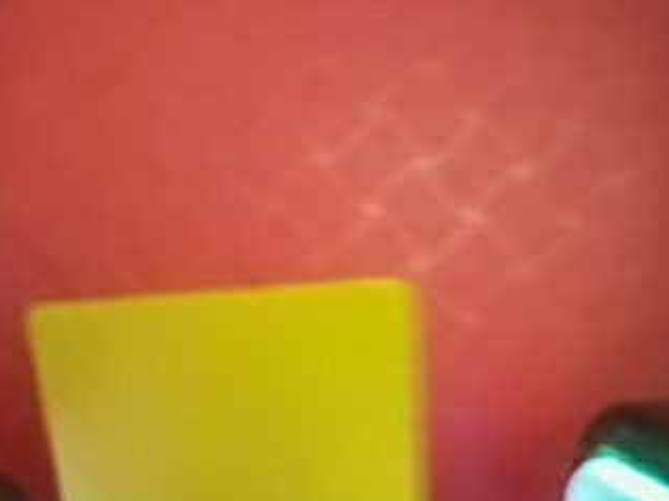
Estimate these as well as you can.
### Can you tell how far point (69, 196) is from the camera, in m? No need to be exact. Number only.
0.10

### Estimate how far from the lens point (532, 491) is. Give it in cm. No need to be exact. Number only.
9

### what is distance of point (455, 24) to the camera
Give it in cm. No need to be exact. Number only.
10

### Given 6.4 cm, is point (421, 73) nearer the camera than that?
no

